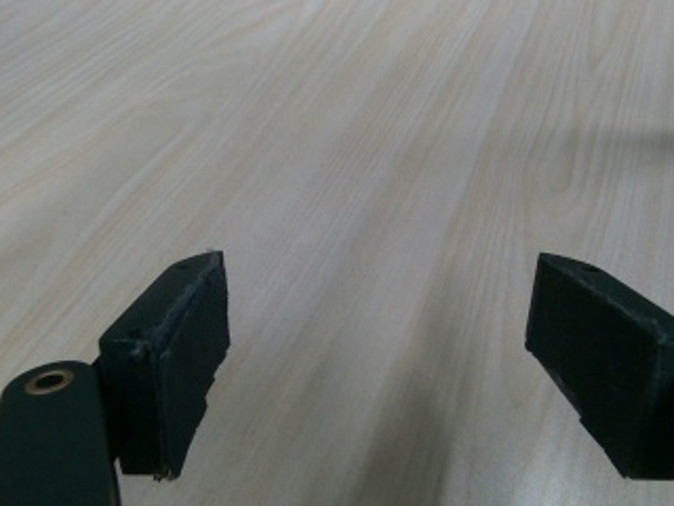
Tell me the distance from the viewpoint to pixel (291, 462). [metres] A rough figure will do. 0.13 metres
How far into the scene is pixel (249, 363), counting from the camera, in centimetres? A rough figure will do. 14 centimetres
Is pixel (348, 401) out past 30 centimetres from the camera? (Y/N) N
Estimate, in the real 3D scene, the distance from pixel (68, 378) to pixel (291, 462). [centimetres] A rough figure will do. 8 centimetres
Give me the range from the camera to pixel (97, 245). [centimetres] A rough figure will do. 17 centimetres
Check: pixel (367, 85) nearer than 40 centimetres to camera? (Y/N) Y
